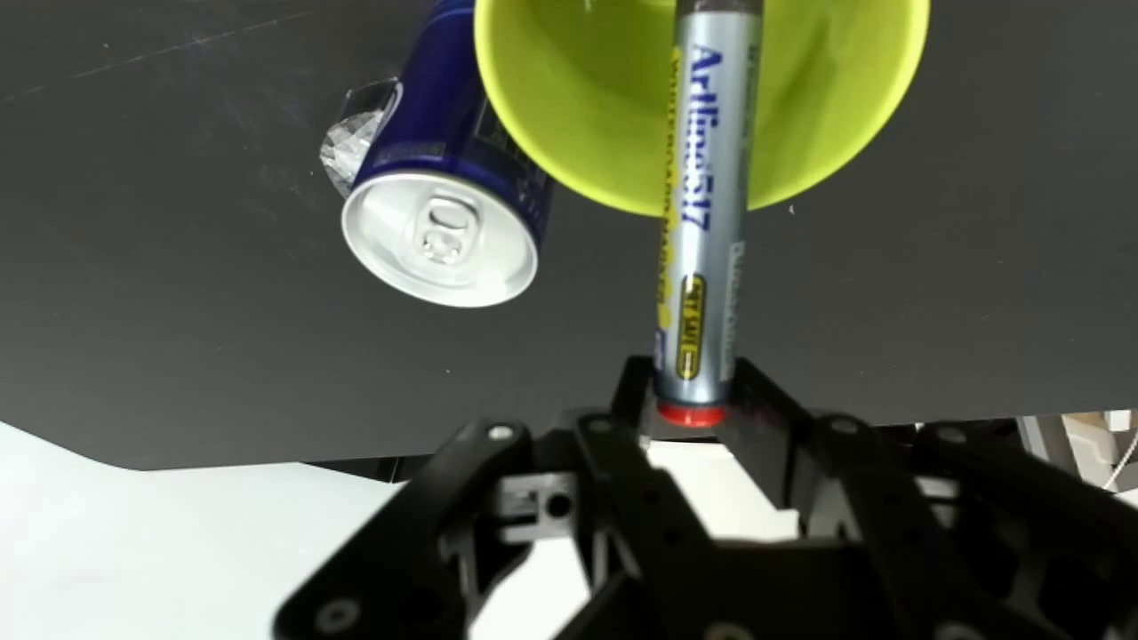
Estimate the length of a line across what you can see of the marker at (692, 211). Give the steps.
Actual size ≈ 1.7 cm
Edges: (664, 209), (745, 215)
Size in the image = √((745 − 664)² + (215 − 209)²) = 81 px
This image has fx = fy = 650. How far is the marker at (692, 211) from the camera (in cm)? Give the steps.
Distance = focal length × actual size ÷ size in the image = 650 × 1.7 ÷ 81 = 13.6 cm
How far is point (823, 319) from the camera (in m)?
0.354
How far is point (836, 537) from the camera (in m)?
0.089
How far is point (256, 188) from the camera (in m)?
0.325
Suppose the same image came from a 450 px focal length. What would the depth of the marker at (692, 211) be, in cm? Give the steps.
Distance = focal length × actual size ÷ size in the image = 450 × 1.7 ÷ 81 = 9.4 cm
